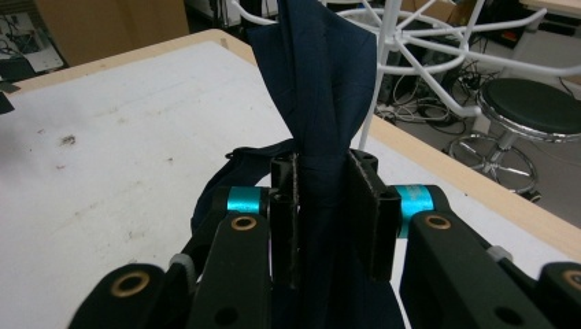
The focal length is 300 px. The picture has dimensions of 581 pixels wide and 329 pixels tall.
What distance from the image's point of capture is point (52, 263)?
28.9cm

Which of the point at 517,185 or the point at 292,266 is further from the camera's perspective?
the point at 517,185

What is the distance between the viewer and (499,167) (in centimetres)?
117.2

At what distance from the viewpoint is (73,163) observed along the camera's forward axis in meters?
0.39

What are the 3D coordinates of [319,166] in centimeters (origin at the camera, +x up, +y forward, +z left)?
(-0.1, 9.9, -1.0)

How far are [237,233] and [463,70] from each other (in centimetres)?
221.1

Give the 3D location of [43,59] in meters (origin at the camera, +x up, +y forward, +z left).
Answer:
(0.614, 1.740, 1.454)

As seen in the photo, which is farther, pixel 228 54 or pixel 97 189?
pixel 228 54

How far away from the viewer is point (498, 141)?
3.737 ft

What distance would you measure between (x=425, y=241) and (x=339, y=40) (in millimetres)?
76

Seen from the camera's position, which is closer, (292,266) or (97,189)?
(292,266)

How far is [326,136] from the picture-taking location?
0.10 m

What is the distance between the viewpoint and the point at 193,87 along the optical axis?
52.6cm

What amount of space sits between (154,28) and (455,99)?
6.238ft

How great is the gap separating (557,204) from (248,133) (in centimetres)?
140.7

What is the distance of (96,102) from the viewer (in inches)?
19.15

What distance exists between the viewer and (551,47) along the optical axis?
136.8cm

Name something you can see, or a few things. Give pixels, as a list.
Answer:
- dark blue bow tie [321, 82]
